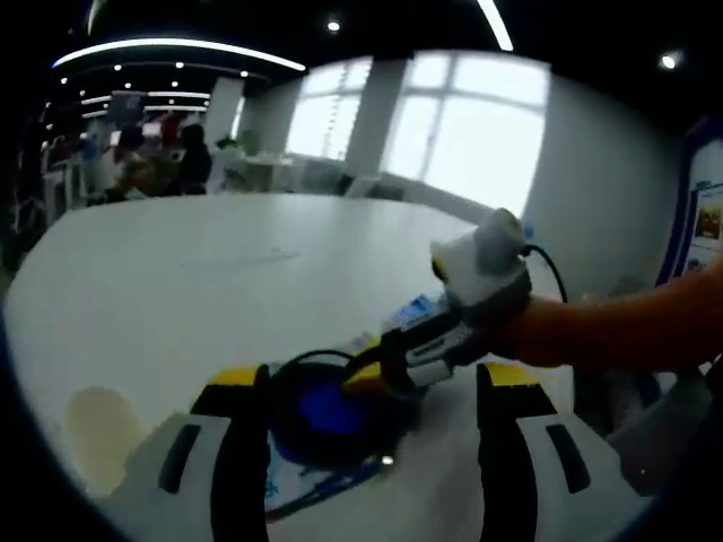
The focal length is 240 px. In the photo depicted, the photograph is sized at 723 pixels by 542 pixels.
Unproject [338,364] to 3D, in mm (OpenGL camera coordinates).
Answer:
(-34, -103, -233)

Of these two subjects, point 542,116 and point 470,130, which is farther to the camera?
point 470,130

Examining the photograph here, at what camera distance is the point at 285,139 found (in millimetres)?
3913

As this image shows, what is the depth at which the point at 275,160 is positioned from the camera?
9.292 feet

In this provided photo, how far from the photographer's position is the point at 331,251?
0.54 m

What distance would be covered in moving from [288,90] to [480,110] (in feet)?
12.74

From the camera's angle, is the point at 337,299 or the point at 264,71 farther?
the point at 264,71

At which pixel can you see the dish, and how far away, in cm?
(327, 412), 16.9 cm

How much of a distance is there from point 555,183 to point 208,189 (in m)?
3.27

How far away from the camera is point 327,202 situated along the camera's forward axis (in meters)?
1.06

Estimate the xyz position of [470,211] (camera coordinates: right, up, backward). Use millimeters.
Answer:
(992, 533, -2214)

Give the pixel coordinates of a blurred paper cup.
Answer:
(103, 435)

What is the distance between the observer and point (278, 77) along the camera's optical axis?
3793mm

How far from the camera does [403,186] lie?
2.65 m

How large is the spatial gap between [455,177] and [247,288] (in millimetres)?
2397

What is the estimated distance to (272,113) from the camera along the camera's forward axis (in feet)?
13.38

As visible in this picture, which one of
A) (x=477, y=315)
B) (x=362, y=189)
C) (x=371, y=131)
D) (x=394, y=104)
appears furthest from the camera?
(x=371, y=131)

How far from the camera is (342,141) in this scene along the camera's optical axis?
10.156 feet

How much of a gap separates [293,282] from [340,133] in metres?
3.36
